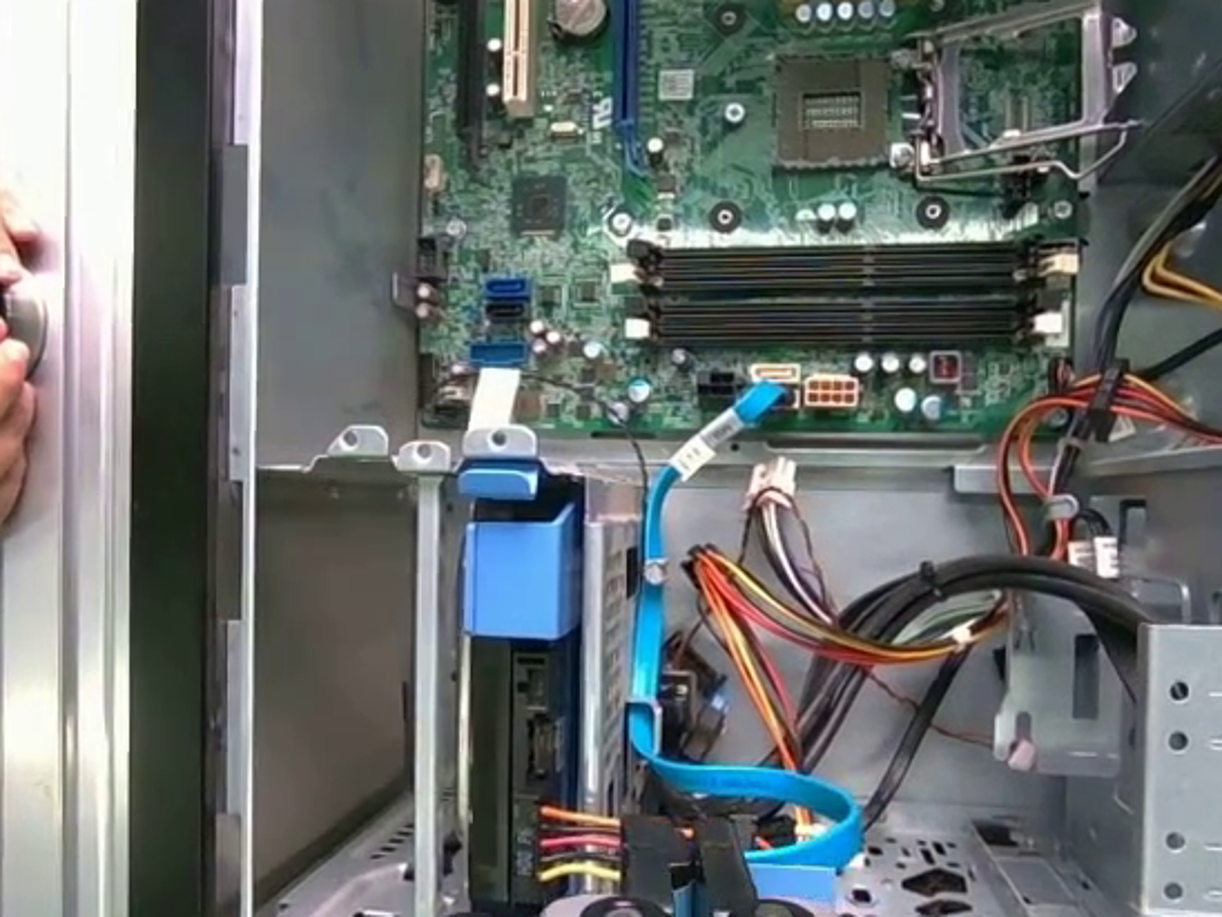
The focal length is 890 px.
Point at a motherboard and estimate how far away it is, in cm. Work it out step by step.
Pixel: (710, 179)
Opposite edges: (422, 201), (1080, 201)
Apparent span = 1080 − 422 = 658 px
Actual span ≈ 24.4 cm
Depth = focal length × actual span / apparent span = 890 × 24.4 / 658 = 33.0 cm
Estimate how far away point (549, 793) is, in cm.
20.3
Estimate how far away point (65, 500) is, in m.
0.40
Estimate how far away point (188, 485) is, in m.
0.20
